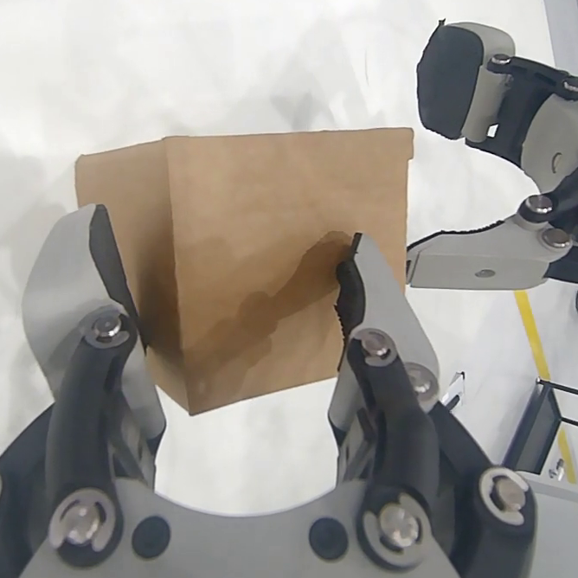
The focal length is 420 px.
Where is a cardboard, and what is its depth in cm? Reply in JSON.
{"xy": [232, 233], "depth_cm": 11.3}
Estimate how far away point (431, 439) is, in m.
0.073
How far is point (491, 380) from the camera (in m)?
1.772
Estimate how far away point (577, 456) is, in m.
2.617
